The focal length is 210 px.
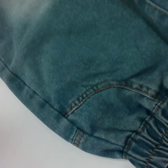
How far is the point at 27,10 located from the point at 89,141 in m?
0.22

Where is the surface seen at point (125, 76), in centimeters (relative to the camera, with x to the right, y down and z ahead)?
(5.0, -0.9, 25.3)

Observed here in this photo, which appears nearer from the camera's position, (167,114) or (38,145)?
(167,114)

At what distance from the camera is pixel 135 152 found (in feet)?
0.75

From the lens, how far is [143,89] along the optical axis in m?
0.24

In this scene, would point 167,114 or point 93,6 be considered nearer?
point 167,114

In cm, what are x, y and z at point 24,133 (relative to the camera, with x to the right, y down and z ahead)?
(-8.0, 6.6, 28.7)

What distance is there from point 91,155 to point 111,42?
5.50 inches

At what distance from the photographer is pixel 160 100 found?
23.3 centimetres

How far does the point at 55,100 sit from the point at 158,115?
5.03 inches

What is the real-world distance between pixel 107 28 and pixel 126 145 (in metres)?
0.15

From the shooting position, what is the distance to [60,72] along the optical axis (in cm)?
28.4

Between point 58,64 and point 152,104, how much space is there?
0.13 meters

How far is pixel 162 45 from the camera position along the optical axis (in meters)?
0.24

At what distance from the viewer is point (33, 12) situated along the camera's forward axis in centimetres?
32.4

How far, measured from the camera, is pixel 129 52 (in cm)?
25.7

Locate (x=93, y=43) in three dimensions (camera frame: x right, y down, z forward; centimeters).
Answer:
(1.3, -5.3, 27.7)

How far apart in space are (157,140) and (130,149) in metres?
0.03

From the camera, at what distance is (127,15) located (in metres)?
0.26

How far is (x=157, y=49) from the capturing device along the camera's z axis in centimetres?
24.5
